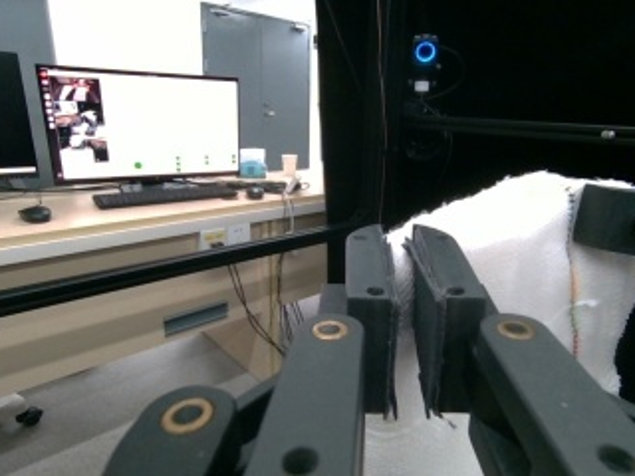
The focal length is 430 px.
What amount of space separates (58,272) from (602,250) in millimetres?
1242

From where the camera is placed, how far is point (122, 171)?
1.522 metres

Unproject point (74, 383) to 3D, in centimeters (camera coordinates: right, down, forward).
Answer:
(-93.6, 56.5, 174.2)

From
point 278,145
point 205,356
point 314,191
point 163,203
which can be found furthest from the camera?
point 278,145

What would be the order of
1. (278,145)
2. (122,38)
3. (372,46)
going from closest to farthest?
(372,46) < (122,38) < (278,145)

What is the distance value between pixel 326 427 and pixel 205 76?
66.63 inches

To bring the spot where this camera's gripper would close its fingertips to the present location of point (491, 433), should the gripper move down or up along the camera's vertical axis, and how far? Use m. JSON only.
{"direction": "down", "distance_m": 0.019}

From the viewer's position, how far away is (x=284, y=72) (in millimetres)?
4914

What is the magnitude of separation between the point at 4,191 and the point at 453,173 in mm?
1456

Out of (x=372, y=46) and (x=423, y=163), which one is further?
(x=423, y=163)

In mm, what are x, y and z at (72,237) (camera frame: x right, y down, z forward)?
(-614, -3, 1137)

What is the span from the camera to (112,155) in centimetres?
149.2

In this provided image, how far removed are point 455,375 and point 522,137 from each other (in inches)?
45.88

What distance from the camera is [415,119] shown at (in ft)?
4.131

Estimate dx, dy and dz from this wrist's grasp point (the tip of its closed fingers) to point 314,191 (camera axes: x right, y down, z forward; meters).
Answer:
(-0.027, -0.189, 1.573)

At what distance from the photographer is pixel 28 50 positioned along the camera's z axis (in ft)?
4.917

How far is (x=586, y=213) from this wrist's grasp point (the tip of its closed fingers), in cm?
9.4

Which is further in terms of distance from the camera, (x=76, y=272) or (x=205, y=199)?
(x=205, y=199)

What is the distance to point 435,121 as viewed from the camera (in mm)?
1207

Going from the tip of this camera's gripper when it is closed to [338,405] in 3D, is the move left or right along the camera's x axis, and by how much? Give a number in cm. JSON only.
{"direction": "left", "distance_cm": 1.7}

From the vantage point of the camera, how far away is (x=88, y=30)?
10.788ft

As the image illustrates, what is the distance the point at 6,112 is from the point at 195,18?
2.856m

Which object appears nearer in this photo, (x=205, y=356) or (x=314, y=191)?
(x=314, y=191)

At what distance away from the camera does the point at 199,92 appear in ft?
5.160

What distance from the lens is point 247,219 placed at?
144.1 centimetres

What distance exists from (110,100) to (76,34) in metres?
2.333

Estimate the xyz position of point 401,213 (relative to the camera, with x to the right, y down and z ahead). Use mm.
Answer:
(274, -80, 1375)
